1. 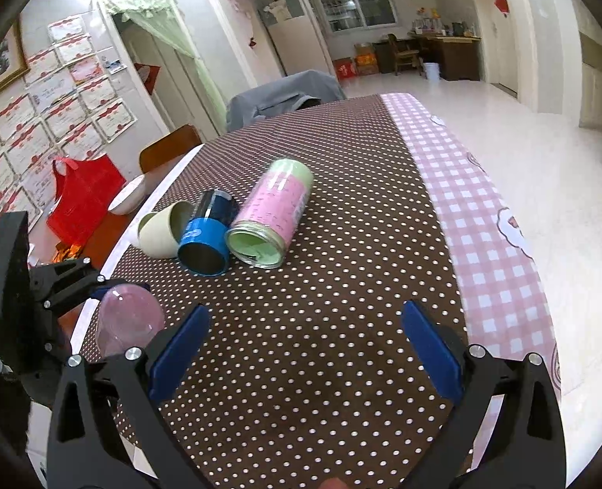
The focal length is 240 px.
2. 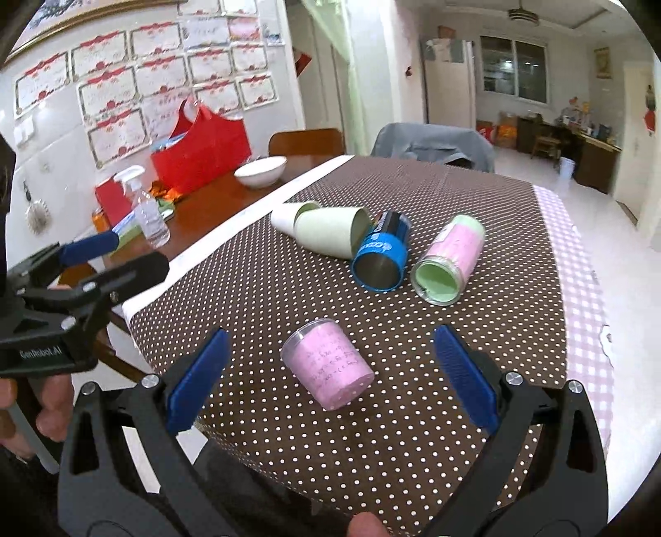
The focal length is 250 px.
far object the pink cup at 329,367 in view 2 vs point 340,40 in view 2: point 340,40 in view 2
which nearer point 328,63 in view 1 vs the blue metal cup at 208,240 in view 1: the blue metal cup at 208,240 in view 1
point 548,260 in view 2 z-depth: 12.5in
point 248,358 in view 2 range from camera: 10.7in
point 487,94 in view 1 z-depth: 72.5in
